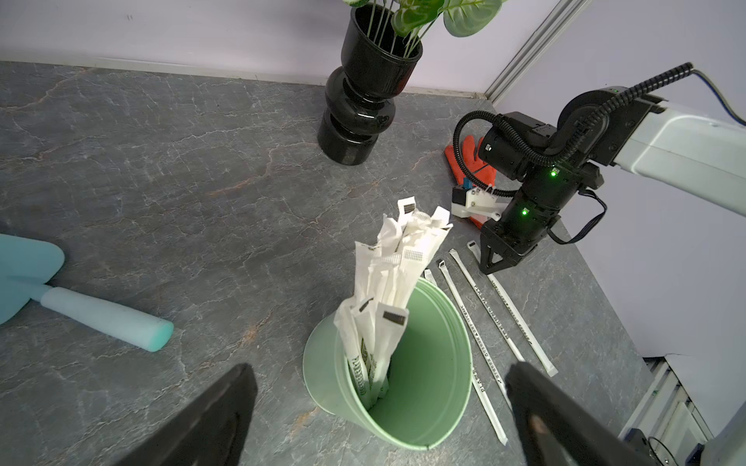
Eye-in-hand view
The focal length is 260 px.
<question>Where is the black vase @ (371, 76) left-right relative to the gripper fingers, and how far? I need it in millimetres. Roughly is fine.</question>
<answer>Left 5 millimetres.</answer>
<question>Measured only along the gripper's pointing direction, how far away from the fingertips is the black vase @ (371, 76)?
A. 141 millimetres
B. 72 millimetres
C. 279 millimetres</question>
<answer>C</answer>
